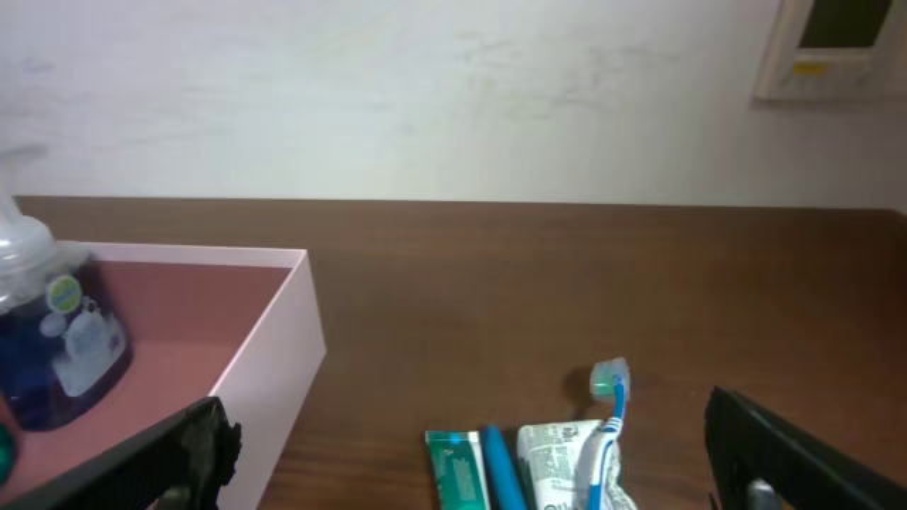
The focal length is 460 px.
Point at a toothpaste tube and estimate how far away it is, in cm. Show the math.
Location: (455, 446)
Edge pixels: (435, 474), (483, 466)
Apparent span = √((483 − 435)² + (474 − 466)²) = 49 px
Real span ≈ 2.7 cm
Distance from the camera = focal length × real span ÷ apparent span = 460 × 2.7 ÷ 49 = 25.3 cm
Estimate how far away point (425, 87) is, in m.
0.560
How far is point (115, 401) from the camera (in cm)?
32.0
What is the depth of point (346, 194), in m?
0.635
